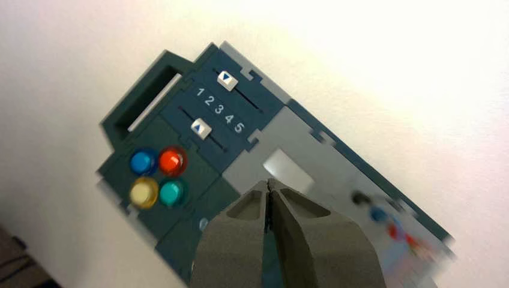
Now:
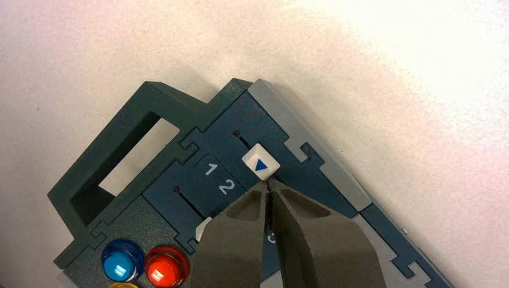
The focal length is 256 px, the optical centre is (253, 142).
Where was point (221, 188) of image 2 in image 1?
[206, 101]
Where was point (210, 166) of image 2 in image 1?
[200, 90]
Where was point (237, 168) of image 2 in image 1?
[216, 89]
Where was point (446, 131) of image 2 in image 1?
[354, 86]
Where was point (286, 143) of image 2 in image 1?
[241, 71]
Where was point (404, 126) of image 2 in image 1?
[327, 86]
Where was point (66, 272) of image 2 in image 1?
[104, 178]
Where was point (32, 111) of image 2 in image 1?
[83, 105]
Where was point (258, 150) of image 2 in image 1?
[225, 72]
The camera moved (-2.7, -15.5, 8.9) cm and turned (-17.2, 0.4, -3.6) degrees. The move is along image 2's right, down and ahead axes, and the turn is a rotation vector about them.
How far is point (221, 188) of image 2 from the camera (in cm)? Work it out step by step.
In image 1: (206, 101)
Lens distortion: small
Corrected for the turn = (206, 101) rotated by (17.2, -0.4, 3.6) degrees = (205, 12)
Parallax in y = 12 - 188 = -176 px
Pixels from centre = 12 - 142 = -130 px
Depth = (focal length × move down - pixels from centre × move ahead) / parallax = (256 × (-15.5) - (-130) × 8.9) / (-176) = (-3968 - (-1157)) / (-176) = -2811 / (-176) = 16.0 cm
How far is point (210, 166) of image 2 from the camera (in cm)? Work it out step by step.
In image 1: (200, 90)
Lens distortion: small
Corrected for the turn = (200, 90) rotated by (17.2, -0.4, 3.6) degrees = (198, -2)
Parallax in y = -2 - 166 = -168 px
Pixels from centre = -2 - 142 = -144 px
Depth = (focal length × move down - pixels from centre × move ahead) / parallax = (256 × (-15.5) - (-144) × 8.9) / (-168) = (-3968 - (-1281.6)) / (-168) = -2686.4 / (-168) = 16.0 cm
